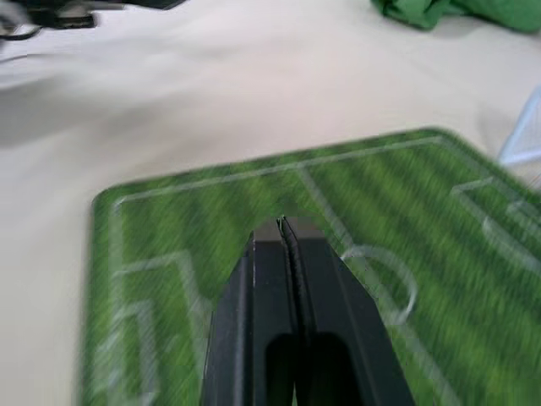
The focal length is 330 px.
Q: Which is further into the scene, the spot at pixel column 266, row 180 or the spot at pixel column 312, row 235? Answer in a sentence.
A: I think the spot at pixel column 266, row 180.
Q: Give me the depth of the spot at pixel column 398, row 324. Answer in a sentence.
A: I'd estimate 0.128 meters.
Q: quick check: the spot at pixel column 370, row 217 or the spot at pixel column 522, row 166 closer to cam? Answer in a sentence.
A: That would be the spot at pixel column 370, row 217.
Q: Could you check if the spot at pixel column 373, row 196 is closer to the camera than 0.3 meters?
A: Yes
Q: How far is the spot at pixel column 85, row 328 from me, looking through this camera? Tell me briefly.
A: Looks like 0.129 meters.
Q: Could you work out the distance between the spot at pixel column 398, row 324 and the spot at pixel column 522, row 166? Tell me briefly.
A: Somewhere around 0.148 meters.
